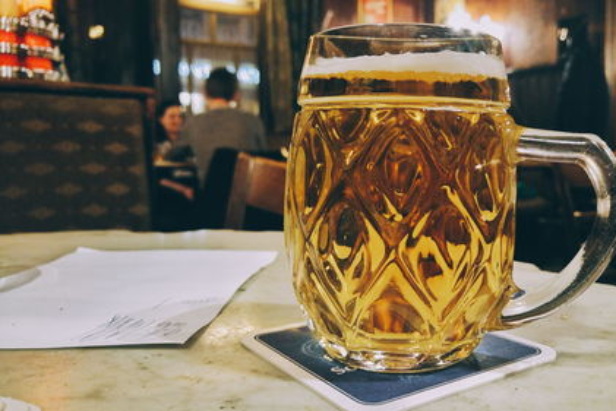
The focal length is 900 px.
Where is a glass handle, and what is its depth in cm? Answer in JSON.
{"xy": [599, 231], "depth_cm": 38.7}
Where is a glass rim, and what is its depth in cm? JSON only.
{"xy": [404, 38], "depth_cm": 38.4}
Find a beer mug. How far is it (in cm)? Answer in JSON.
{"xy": [420, 198], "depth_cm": 37.7}
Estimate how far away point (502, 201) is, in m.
0.400
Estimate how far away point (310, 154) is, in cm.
39.9
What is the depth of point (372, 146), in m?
0.379
